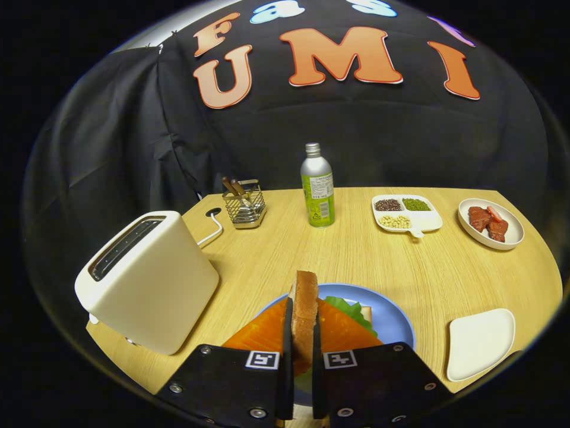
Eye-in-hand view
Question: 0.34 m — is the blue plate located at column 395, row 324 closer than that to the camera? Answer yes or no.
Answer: yes

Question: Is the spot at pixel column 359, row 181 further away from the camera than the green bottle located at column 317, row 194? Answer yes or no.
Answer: yes

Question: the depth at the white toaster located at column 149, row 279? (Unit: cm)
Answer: roughly 17.2 cm

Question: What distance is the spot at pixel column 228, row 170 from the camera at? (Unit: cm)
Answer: roughly 85.1 cm

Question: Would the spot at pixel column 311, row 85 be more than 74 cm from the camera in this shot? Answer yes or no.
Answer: no

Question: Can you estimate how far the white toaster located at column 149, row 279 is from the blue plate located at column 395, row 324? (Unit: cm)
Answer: roughly 30.1 cm

